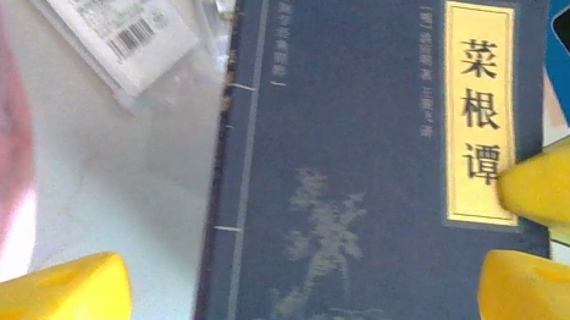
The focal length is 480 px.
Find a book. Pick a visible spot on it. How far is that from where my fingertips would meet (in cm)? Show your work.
Where the fingertips would meet: at (304, 276), depth ≈ 9.4 cm
Book: at (383, 92), depth ≈ 18.7 cm
Forward = object depth - fingertip depth = 18.7 - 9.4 = 9.3 cm
Right of the fingertips ≈ 3.3 cm
Down from the fingertips ≈ -3.7 cm
Distance = √(forward² + right² + down²) = √(9.3² + 3.3² + (-3.7)²) = 10.5 cm
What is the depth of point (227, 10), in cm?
35.7
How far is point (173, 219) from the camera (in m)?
0.293
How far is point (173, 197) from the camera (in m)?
0.298
